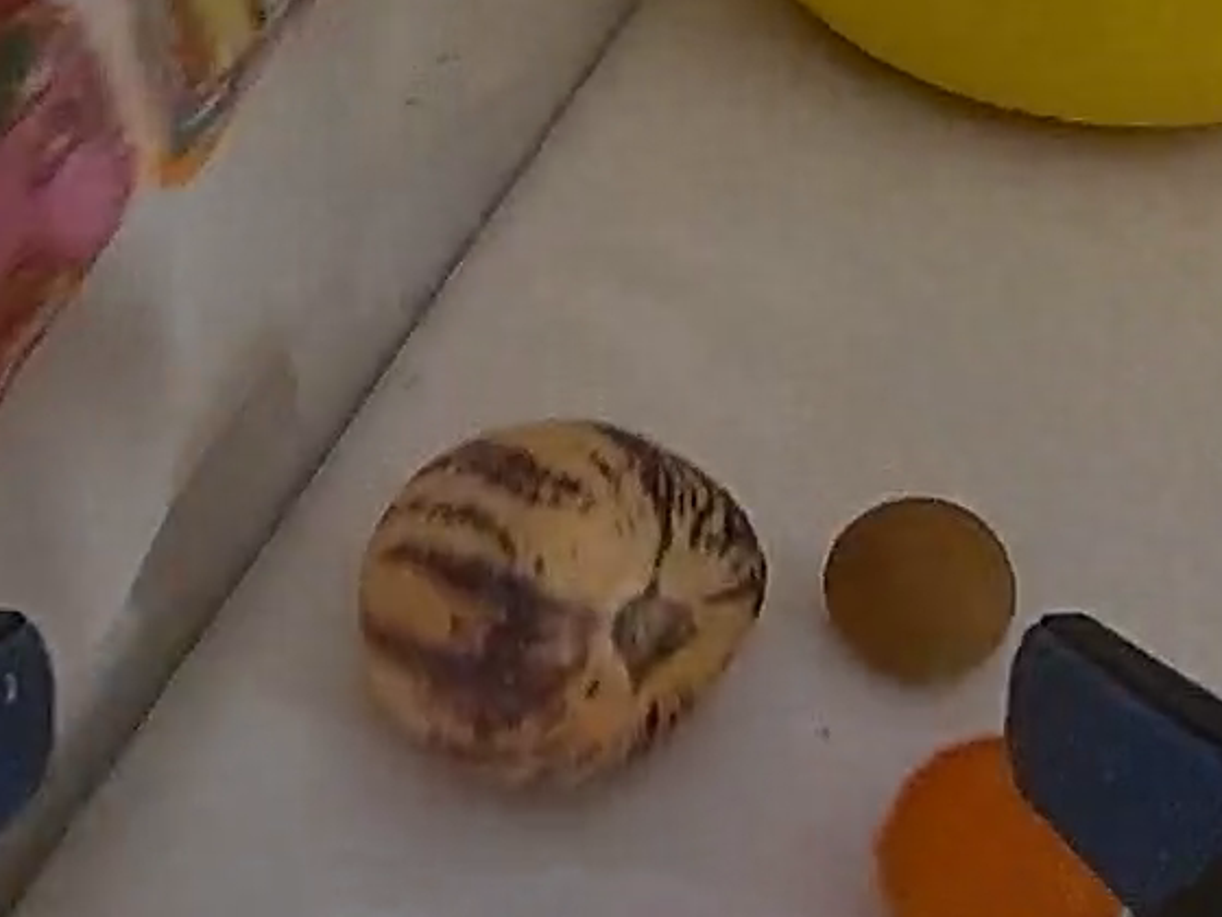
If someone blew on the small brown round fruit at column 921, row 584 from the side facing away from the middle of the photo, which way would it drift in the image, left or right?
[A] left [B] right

[A]

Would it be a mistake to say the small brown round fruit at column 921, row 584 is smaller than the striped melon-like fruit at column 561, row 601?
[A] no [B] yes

[A]

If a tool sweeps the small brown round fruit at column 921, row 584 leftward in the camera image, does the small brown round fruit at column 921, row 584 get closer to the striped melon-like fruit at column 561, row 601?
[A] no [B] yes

[B]

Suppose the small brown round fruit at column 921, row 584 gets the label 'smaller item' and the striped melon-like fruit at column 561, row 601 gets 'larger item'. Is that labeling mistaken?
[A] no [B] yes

[A]

